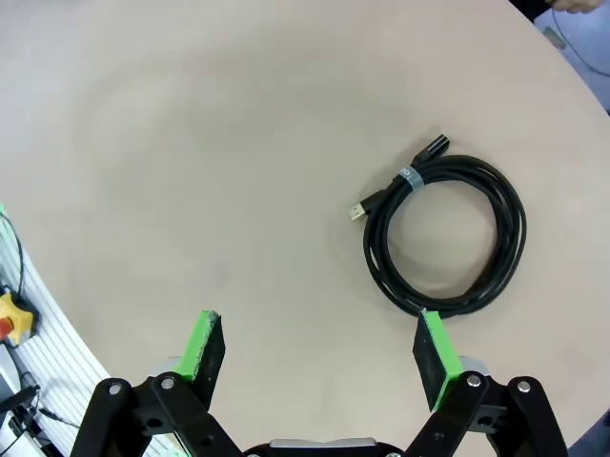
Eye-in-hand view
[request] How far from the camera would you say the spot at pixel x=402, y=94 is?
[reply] 10.7 in
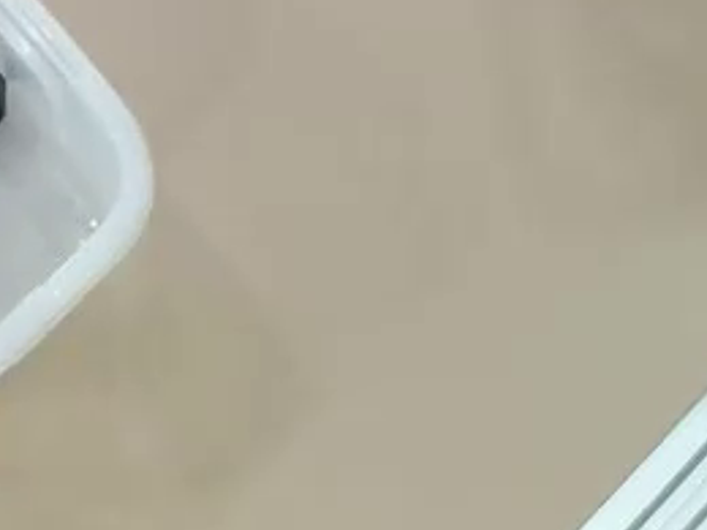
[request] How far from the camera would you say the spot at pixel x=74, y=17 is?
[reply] 18.0 in
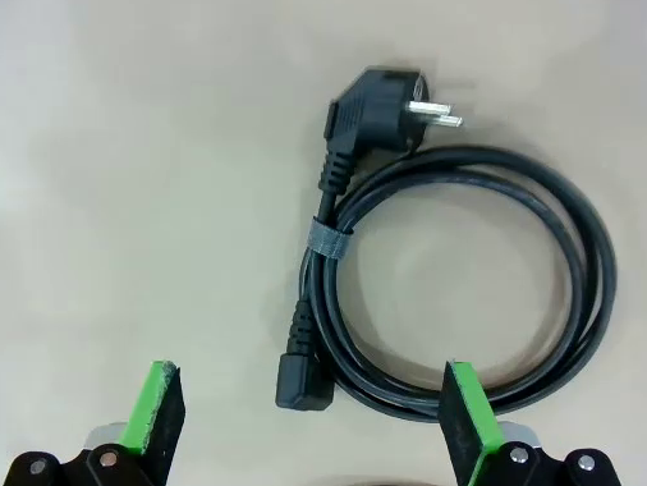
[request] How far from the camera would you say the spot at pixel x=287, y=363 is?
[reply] 8.3 in
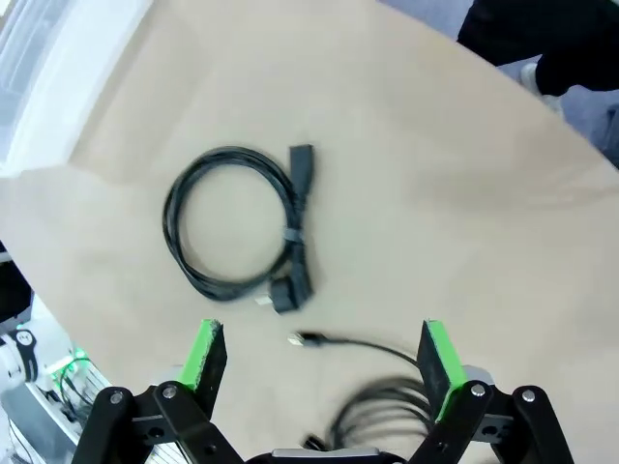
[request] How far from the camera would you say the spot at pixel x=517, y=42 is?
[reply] 18.2 in
